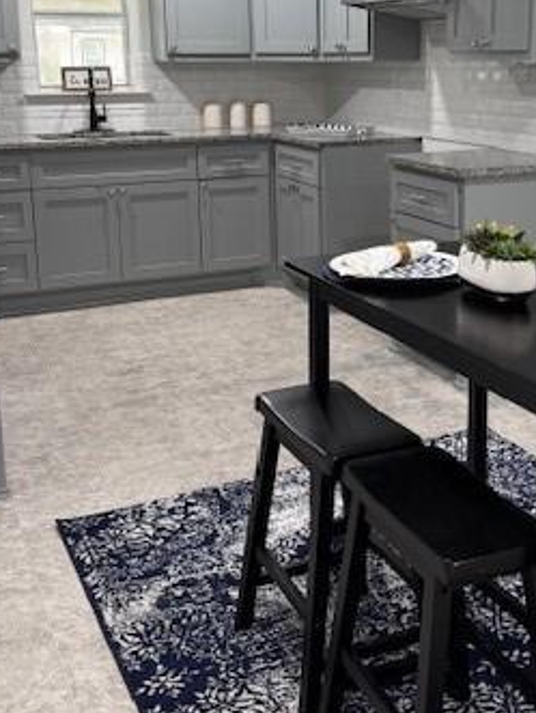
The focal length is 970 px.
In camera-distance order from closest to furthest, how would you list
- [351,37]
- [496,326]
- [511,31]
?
[496,326]
[511,31]
[351,37]

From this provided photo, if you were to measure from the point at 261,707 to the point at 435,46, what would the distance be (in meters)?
3.89

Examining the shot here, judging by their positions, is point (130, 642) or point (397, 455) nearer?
point (397, 455)

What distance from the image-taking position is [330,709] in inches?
81.8

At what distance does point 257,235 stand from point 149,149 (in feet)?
2.75

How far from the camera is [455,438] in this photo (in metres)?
3.56

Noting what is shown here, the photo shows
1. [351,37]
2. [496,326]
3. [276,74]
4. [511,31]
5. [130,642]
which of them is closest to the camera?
[496,326]

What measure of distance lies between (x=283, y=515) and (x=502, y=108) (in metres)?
2.55

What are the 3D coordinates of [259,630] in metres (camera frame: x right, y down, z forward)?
(-0.02, 0.67, 2.50)

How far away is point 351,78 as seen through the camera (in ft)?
19.9

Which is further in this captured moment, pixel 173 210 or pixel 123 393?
pixel 173 210

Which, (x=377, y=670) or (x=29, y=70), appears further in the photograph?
(x=29, y=70)

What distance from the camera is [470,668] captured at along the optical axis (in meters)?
2.32

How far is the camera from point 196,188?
223 inches

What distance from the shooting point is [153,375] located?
4.43 m

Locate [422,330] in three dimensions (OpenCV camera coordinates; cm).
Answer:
(31, -5, 190)

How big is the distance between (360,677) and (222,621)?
25.0 inches

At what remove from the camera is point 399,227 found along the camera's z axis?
4.50m

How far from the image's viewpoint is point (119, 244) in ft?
18.2

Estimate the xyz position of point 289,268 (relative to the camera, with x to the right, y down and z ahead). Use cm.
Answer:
(6, -23, 252)

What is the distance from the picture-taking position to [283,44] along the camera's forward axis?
577 centimetres

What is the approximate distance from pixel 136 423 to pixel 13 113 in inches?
108

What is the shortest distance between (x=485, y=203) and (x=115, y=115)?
9.52 feet
